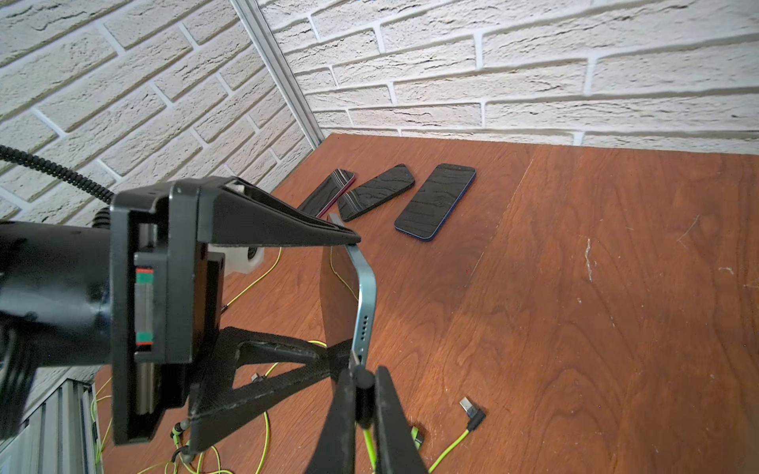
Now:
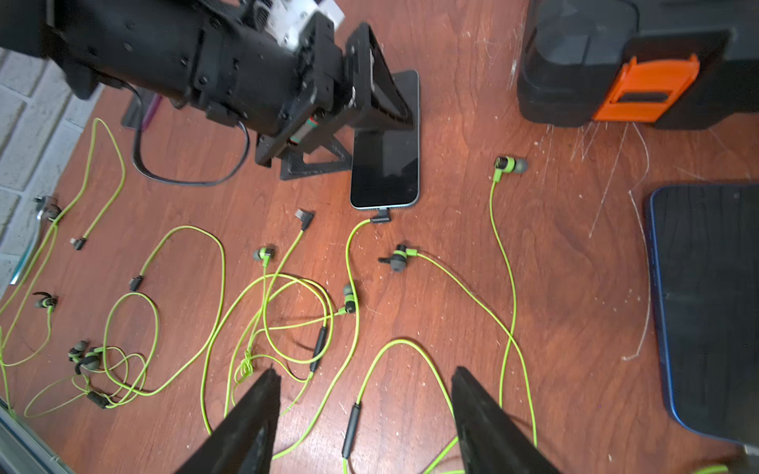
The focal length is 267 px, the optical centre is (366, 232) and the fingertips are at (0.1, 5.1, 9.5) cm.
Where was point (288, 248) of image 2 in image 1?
[445, 445]
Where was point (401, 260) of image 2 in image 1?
out of view
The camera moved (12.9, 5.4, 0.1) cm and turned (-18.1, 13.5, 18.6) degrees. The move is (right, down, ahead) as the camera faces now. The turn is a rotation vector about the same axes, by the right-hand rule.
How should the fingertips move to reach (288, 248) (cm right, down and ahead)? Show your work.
Match in image 1: (445, 445)
Lens distortion: small
Without the rotation = (445, 445) rotated by (18.1, -13.5, -18.6) degrees = (412, 307)
Disparity in x = 412 - 288 = 124 px
Pixels from centre = 412 - 366 = 46 px
Depth = (focal length * move right - pixels from centre * move ahead) / disparity = (267 * 12.9 - 46 * 0.1) / 124 = (3444.3 - 4.6) / 124 = 3439.7 / 124 = 27.7 cm
Right of the camera ≈ -8.1 cm
Down from the camera ≈ 1.5 cm
From the fingertips = (right, down, depth) - fingertips = (-8.1, 1.5, 27.7) - (0.1, 5.1, 9.5) = (-8.2, -3.6, 18.2) cm
Is that point where the fingertips would close? no
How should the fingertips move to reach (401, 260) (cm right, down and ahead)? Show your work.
Match in image 1: out of view, so can't triangulate
Depth ≈ 22.8 cm
Right of the camera ≈ 3.0 cm
Down from the camera ≈ 2.2 cm
From the fingertips = (right, down, depth) - fingertips = (3.0, 2.2, 22.8) - (0.1, 5.1, 9.5) = (2.9, -2.9, 13.3) cm
Is that point where the fingertips would close? no
